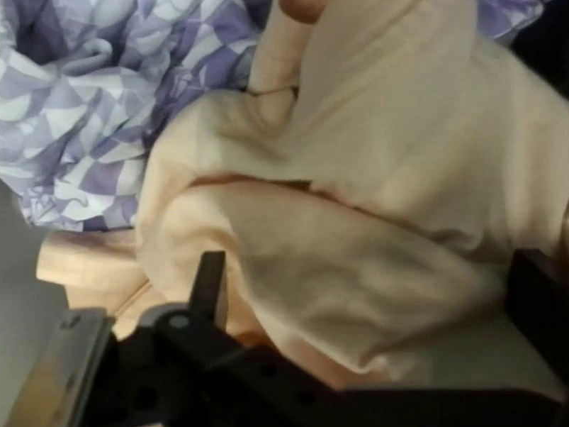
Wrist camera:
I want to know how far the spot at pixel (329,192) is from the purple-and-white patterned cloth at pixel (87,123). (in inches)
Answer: roughly 4.0in
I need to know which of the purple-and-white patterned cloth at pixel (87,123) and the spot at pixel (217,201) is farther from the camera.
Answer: the purple-and-white patterned cloth at pixel (87,123)
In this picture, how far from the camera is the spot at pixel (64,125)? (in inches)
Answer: roughly 7.5in
